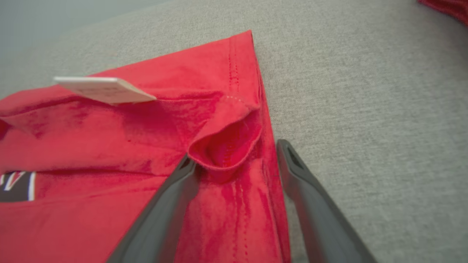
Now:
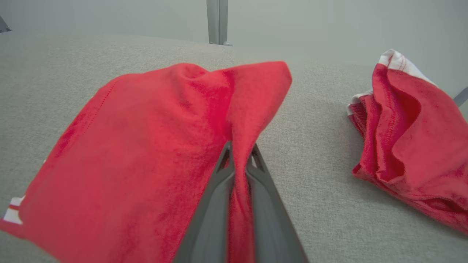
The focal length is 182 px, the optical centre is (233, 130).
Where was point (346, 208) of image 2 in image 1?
out of view
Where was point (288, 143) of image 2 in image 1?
[353, 51]
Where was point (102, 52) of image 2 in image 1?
[70, 43]
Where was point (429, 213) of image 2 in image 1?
out of view
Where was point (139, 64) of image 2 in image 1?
[113, 37]
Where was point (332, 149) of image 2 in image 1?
[424, 40]
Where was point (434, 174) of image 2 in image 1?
out of view
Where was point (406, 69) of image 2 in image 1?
out of view
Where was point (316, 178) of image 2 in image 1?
[426, 84]
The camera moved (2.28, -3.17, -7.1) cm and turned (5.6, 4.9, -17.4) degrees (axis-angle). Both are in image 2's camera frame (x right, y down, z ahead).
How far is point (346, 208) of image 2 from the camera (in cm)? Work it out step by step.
Match in image 1: out of view, so can't triangulate
Depth by eye ≈ 16.7 cm
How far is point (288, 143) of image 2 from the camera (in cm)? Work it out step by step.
Match in image 1: (353, 51)
Lens distortion: small
Without the rotation = (353, 51) rotated by (-5.6, -4.9, 17.4) degrees = (343, 108)
Parallax in x = 343 − 288 = 55 px
Pixels from centre = 343 − 233 = 110 px
Depth = (focal length × move right − pixels from centre × move ahead) ÷ parallax = (182 × 2.28 − 110 × (-7.1)) ÷ 55 = (414.96 − (-781)) ÷ 55 = 1195.96 ÷ 55 = 21.7 cm
